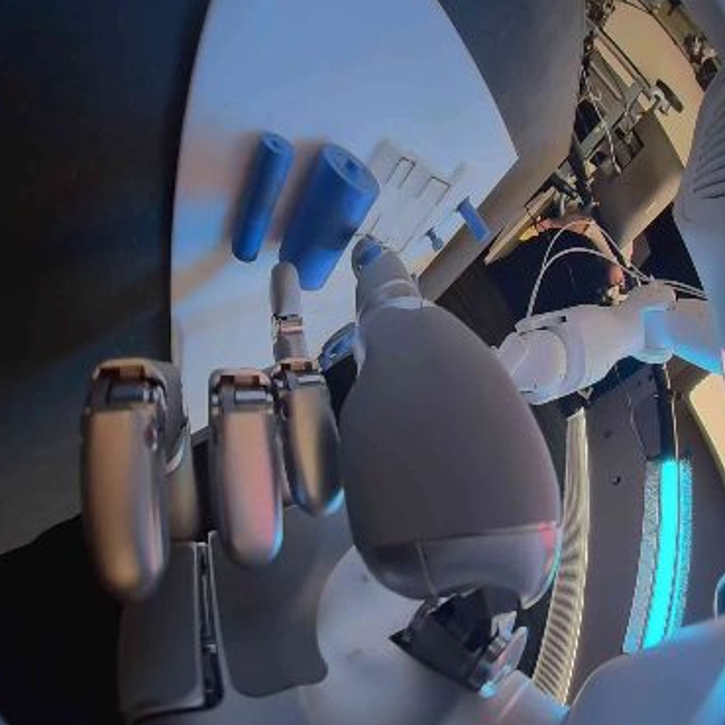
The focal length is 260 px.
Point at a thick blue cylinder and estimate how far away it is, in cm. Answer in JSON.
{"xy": [327, 211], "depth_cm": 11.3}
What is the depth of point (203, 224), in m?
0.11
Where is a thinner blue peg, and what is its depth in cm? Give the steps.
Location: (262, 193)
Edge pixels: (240, 257), (280, 138)
Size in the image = √((280 - 240)² + (257 - 138)²) = 126 px
Physical size ≈ 4.8 cm
Depth = focal length · physical size / size in the image = 260 · 4.8 / 126 = 9.9 cm
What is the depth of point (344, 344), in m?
0.38
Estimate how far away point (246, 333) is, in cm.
20.9
